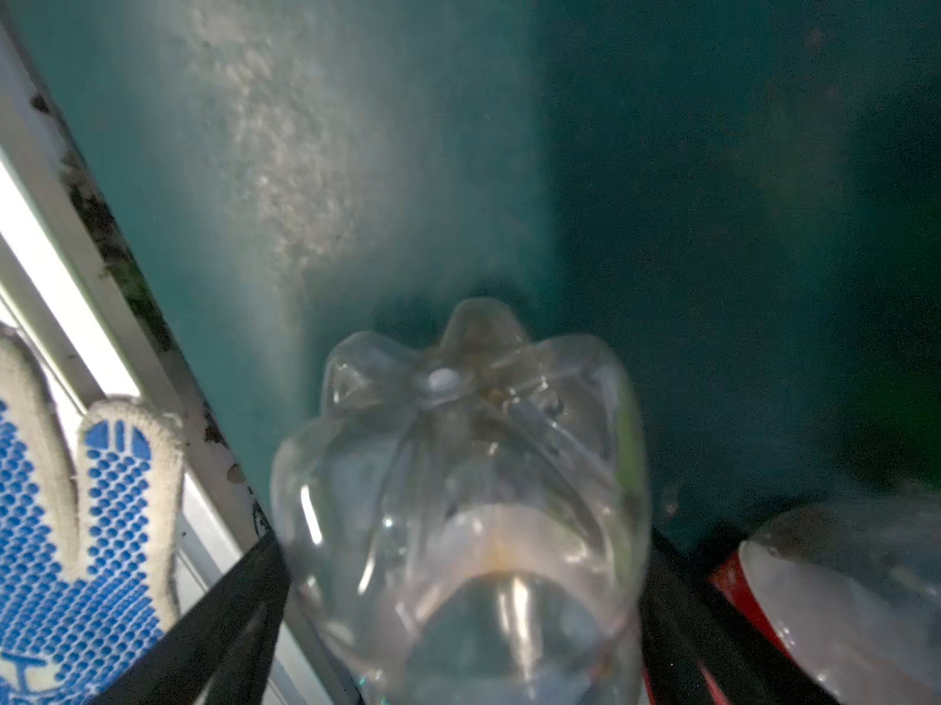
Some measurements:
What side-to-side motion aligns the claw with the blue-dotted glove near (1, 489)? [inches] left by 4.5 inches
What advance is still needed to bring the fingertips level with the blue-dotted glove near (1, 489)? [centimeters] 1.4 centimeters
